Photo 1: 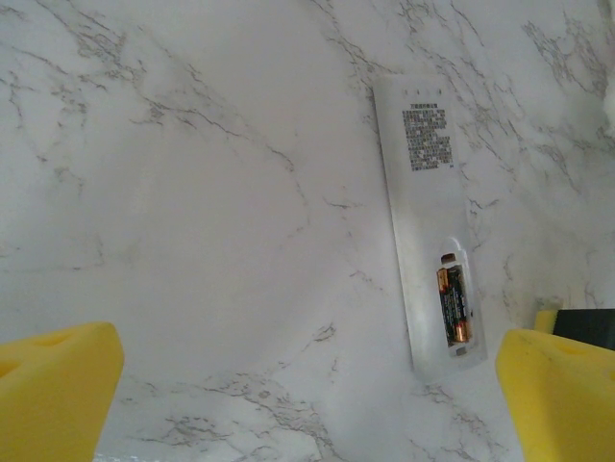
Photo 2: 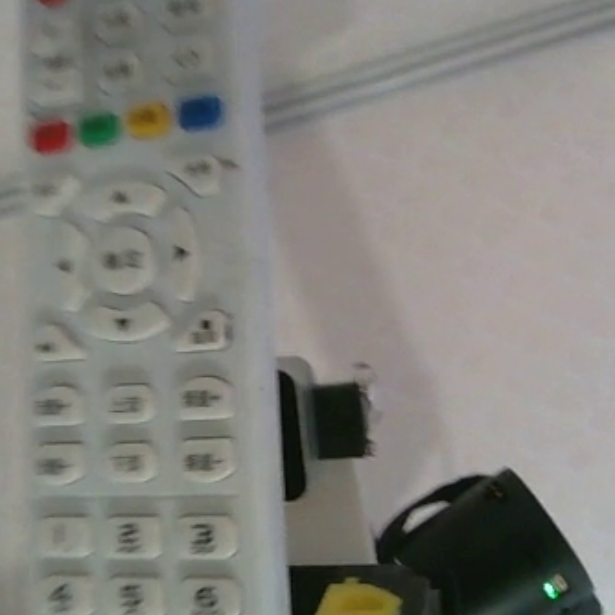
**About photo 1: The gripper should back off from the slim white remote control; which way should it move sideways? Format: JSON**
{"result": "left"}

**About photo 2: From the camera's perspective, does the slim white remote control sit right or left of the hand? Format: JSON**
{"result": "left"}

